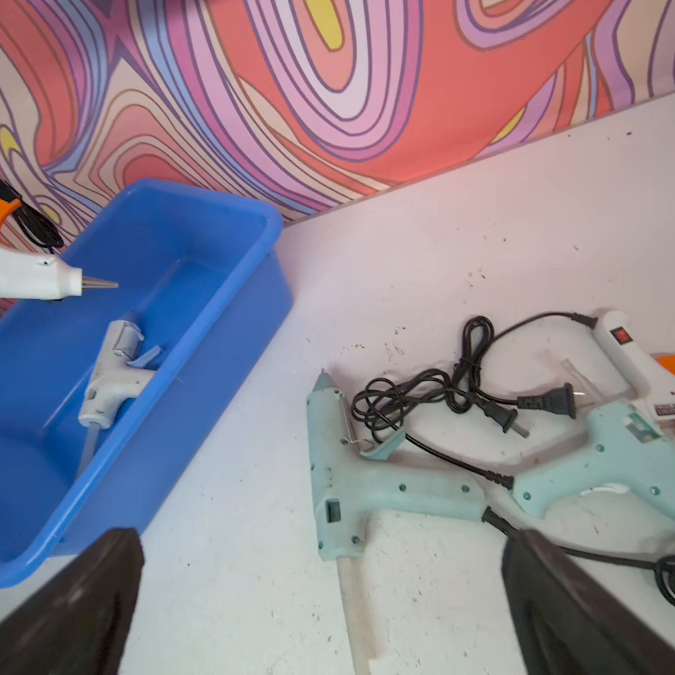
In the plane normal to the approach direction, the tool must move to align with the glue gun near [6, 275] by 22cm left and 1cm up.
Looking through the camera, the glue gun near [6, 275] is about 26cm away.
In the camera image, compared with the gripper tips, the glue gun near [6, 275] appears higher.
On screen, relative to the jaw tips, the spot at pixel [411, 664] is lower.
